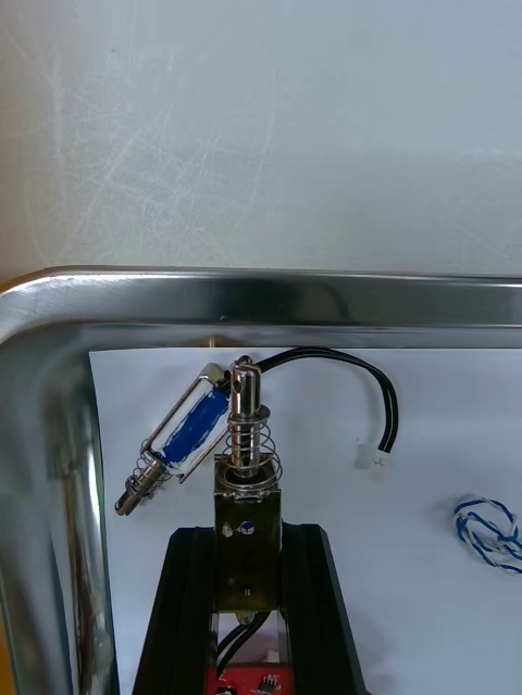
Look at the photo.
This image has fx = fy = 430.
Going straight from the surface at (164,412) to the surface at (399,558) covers 9.7 centimeters.
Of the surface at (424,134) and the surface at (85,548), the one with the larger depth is the surface at (85,548).
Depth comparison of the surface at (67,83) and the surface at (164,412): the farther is the surface at (164,412).
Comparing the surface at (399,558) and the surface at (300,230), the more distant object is the surface at (399,558).
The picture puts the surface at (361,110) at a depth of 11.2 centimeters.
